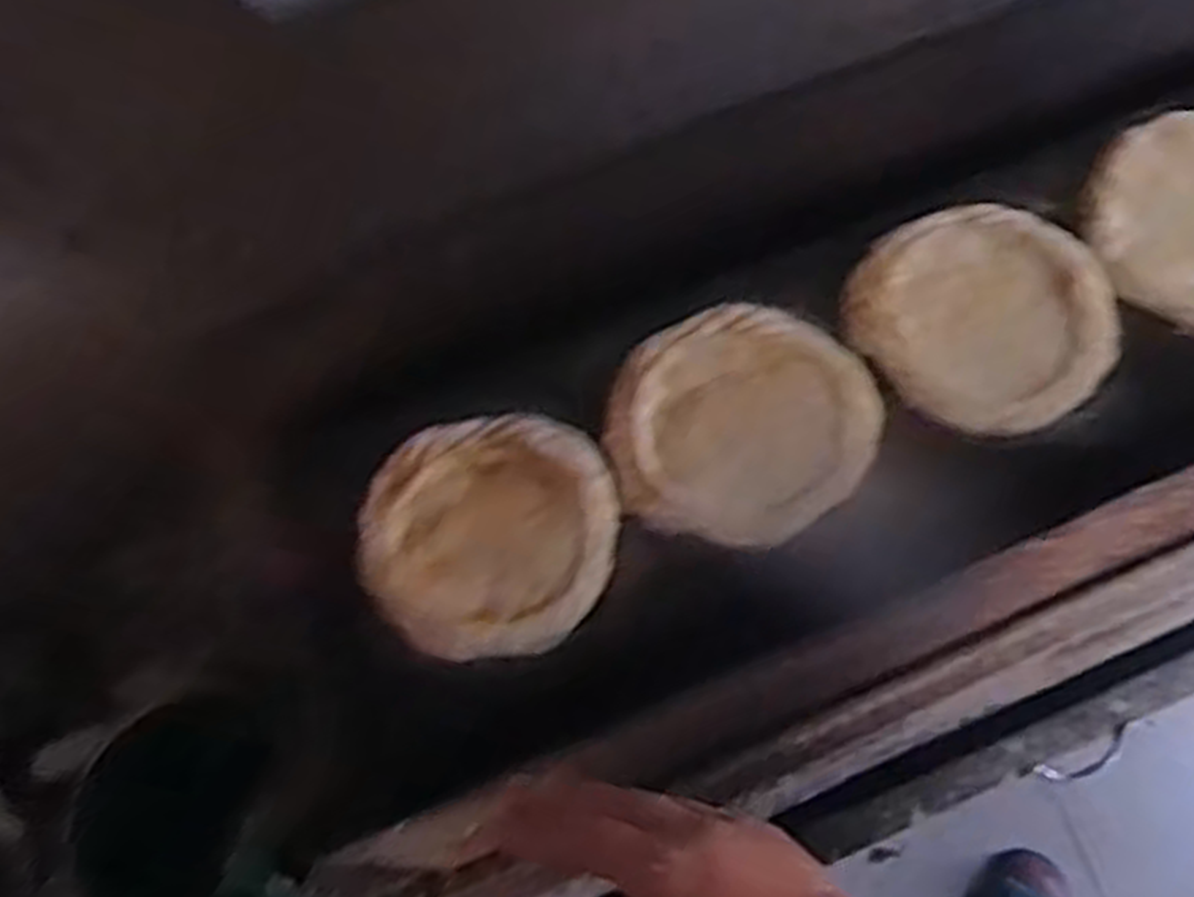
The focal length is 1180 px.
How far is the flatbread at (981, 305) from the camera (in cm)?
66.5
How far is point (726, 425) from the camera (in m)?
0.635
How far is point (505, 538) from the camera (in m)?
0.617
